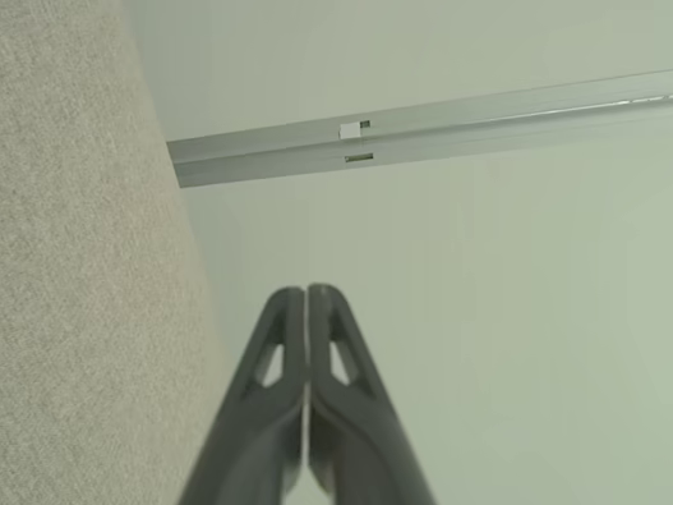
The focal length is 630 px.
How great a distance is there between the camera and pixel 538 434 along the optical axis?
100.5cm

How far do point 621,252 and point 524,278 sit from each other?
12.4 cm

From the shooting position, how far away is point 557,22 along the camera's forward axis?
0.682 metres

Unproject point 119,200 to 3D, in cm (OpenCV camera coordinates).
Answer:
(-11.5, -2.9, 32.3)

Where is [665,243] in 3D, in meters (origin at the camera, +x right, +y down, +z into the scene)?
(0.422, -0.012, 0.823)

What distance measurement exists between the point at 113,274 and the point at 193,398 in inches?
5.02

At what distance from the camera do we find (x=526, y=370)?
94.1 centimetres

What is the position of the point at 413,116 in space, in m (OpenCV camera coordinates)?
(0.091, -0.161, 0.743)

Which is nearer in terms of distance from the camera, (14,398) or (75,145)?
(14,398)

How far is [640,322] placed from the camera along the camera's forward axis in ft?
2.914

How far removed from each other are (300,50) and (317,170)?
152 millimetres

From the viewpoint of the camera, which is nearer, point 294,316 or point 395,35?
point 294,316

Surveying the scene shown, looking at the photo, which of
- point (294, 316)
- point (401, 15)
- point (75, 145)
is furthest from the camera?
point (401, 15)

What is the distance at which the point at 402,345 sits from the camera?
927mm

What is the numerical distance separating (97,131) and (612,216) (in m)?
0.685

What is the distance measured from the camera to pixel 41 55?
262 millimetres

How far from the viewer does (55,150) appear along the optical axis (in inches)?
10.42

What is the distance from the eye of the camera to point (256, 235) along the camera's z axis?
845 mm

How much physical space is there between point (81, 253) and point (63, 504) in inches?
4.29

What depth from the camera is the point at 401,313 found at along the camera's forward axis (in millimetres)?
898

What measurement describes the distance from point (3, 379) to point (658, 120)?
2.446ft

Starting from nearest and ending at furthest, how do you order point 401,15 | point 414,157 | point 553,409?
1. point 401,15
2. point 414,157
3. point 553,409

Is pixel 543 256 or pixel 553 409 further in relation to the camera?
pixel 553 409
